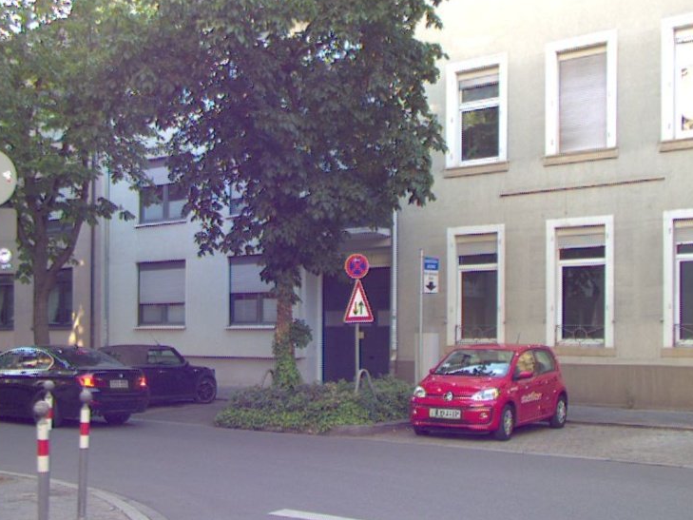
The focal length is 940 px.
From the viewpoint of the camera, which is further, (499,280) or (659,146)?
(499,280)

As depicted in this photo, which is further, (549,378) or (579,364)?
(579,364)

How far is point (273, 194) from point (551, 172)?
262 inches

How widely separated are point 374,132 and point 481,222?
20.1ft

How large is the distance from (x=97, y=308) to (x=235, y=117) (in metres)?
14.4

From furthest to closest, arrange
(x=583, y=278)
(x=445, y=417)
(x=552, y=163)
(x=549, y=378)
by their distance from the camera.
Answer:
(x=583, y=278), (x=552, y=163), (x=549, y=378), (x=445, y=417)

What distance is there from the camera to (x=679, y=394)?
19.2 m

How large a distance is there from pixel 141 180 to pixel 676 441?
18624 mm

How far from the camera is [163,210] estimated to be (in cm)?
2769

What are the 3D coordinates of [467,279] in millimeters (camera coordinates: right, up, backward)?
(3138, -520, -25550)

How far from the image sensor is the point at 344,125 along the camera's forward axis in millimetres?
17384

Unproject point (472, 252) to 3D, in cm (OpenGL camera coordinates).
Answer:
(335, 18, -2595)

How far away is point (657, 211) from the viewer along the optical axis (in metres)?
19.7

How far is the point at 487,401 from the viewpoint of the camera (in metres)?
14.8

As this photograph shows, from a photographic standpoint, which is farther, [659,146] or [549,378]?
[659,146]

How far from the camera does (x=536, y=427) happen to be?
1584 centimetres

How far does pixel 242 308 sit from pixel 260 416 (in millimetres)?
9494

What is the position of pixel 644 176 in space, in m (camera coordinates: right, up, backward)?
(5.93, 1.57, -19.80)

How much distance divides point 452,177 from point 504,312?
3.28 m

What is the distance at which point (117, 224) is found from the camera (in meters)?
28.5

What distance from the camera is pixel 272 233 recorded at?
17279 mm

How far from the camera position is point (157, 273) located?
1084 inches

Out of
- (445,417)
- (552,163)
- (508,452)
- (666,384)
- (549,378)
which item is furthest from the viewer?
(552,163)
